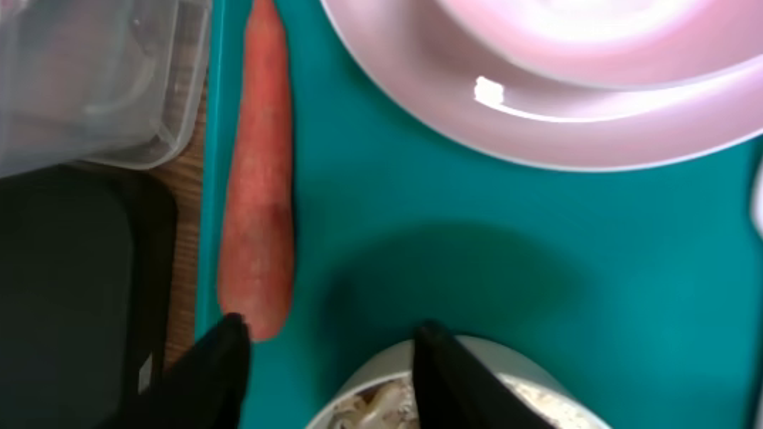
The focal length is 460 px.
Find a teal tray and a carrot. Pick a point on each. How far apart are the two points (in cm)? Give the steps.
Teal tray: at (604, 270), depth: about 16.7 cm
Carrot: at (256, 242), depth: about 16.5 cm
Gap in the image plane: about 12.7 cm
Depth gap = 16.7 - 16.5 = 0.2 cm
Straight-line distance = sqrt(gap in the image plane^2 + depth gap^2) = sqrt(12.7^2 + 0.2^2) = 12.7 cm
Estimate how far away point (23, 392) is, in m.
0.232
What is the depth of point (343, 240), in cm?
18.6
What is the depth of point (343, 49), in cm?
17.6
